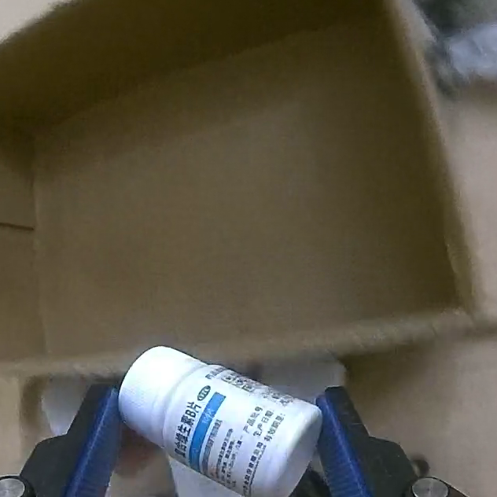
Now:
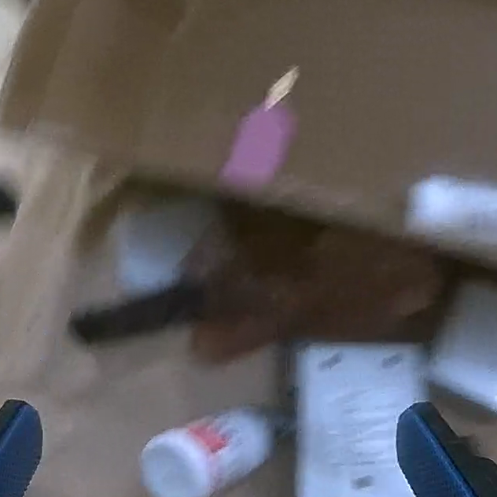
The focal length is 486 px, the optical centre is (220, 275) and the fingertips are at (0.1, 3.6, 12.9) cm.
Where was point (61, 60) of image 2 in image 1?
out of view
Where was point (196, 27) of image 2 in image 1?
[54, 223]
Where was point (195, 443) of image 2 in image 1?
out of view
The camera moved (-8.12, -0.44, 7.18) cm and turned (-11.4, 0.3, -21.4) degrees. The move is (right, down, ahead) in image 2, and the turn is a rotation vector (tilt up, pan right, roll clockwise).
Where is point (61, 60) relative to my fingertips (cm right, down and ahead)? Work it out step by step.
In image 1: out of view, so can't triangulate
Depth ≈ 19.2 cm
Right of the camera ≈ -7.1 cm
Down from the camera ≈ -9.5 cm
From the fingertips = (right, down, depth) − fingertips = (-7.1, -9.5, 19.2) − (0.1, 3.6, 12.9) = (-7.2, -13.1, 6.3) cm
Would closing now pinch that exact spot? no
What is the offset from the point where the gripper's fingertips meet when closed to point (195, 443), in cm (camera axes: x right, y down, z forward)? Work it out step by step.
In image 1: out of view, so can't triangulate
Depth ≈ 15.5 cm
Right of the camera ≈ -0.8 cm
Down from the camera ≈ 5.6 cm
From the fingertips = (right, down, depth) − fingertips = (-0.8, 5.6, 15.5) − (0.1, 3.6, 12.9) = (-0.9, 2.0, 2.6) cm
Would closing now pinch that exact spot? no
